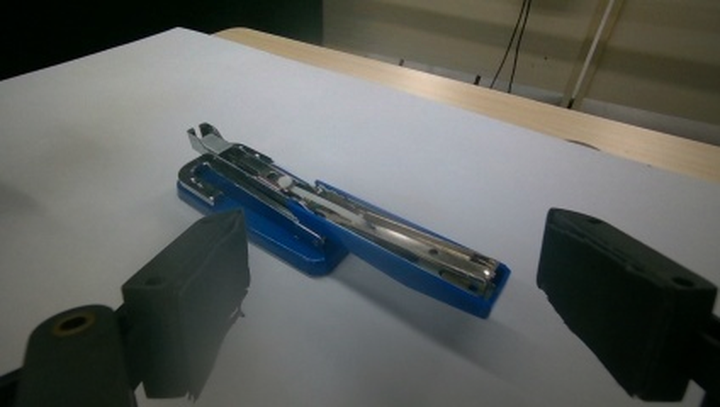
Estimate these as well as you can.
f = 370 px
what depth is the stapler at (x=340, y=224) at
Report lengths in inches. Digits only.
7.3

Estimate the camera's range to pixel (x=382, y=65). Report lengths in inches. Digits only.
18.5

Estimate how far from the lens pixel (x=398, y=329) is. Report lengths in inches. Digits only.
6.9

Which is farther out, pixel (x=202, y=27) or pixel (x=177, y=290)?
pixel (x=202, y=27)

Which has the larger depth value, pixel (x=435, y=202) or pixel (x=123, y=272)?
pixel (x=435, y=202)

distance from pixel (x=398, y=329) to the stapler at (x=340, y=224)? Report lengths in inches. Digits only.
2.3

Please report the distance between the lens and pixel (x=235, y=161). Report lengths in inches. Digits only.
9.1

